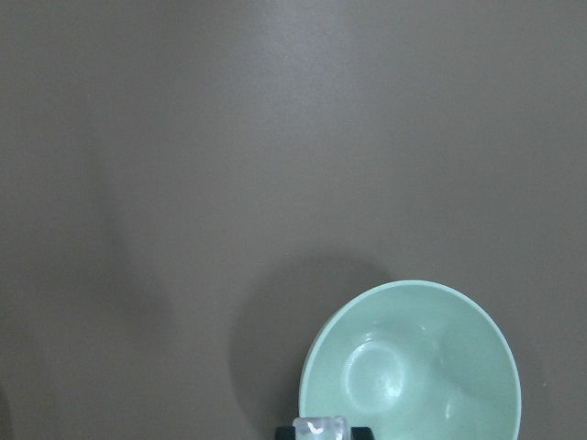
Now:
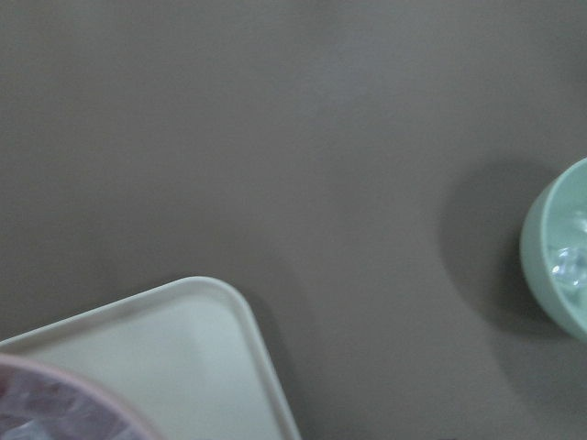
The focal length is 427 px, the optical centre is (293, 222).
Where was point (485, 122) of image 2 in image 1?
[316, 210]
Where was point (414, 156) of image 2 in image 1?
[222, 239]
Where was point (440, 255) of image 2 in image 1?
[226, 358]
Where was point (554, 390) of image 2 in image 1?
out of view
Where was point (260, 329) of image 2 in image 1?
out of view
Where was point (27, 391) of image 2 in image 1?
out of view
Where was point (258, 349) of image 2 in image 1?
out of view
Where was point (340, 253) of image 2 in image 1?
[107, 344]
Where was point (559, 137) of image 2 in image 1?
[396, 237]
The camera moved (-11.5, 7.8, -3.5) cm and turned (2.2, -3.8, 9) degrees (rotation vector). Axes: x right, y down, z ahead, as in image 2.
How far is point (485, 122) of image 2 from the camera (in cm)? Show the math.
Match in image 1: (316, 210)
Lens distortion: small
Corrected for the turn = (316, 210) rotated by (-2.2, 3.8, -9) degrees = (344, 221)
Shift in x = 344 - 485 = -141 px
Pixels from centre = 344 - 293 = 51 px
Depth = (focal length * move right - pixels from centre * move ahead) / shift = (427 * (-11.5) - 51 * (-3.5)) / (-141) = (-4910.5 - (-178.5)) / (-141) = -4732 / (-141) = 33.6 cm
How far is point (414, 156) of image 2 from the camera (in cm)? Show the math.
Match in image 1: (222, 239)
Lens distortion: small
Corrected for the turn = (222, 239) rotated by (-2.2, 3.8, -9) degrees = (255, 264)
Shift in x = 255 - 414 = -159 px
Pixels from centre = 255 - 293 = -38 px
Depth = (focal length * move right - pixels from centre * move ahead) / shift = (427 * (-11.5) - (-38) * (-3.5)) / (-159) = (-4910.5 - 133) / (-159) = -5043.5 / (-159) = 31.7 cm
